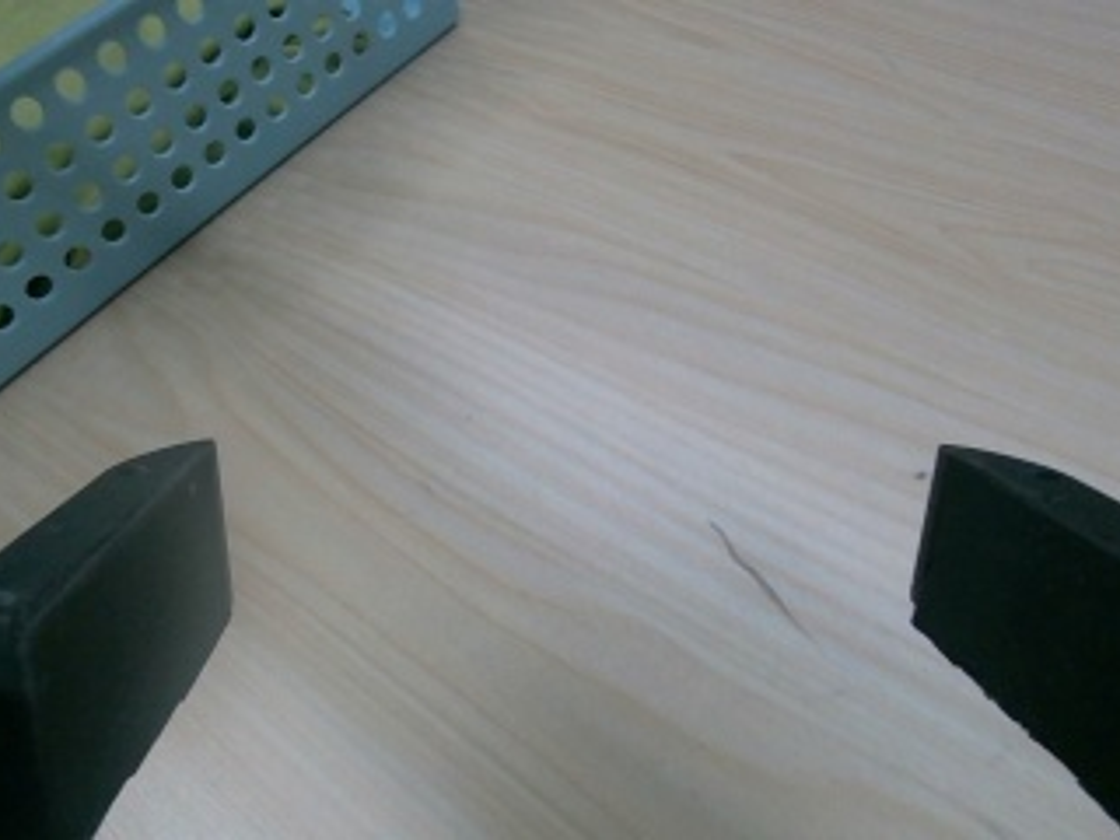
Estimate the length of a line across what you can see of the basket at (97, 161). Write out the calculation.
Actual size ≈ 7.3 cm
Opposite edges: (17, 61), (166, 247)
Apparent size = √((166 − 17)² + (247 − 61)²) = 238 px
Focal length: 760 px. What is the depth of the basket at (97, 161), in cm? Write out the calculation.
Depth = focal length × actual size / apparent size = 760 × 7.3 / 238 = 23.3 cm
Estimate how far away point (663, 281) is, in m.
0.242
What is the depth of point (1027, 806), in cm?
15.6
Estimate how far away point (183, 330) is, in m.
0.258
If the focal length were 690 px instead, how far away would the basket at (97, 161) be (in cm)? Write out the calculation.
Depth = focal length × actual size / apparent size = 690 × 7.3 / 238 = 21.2 cm
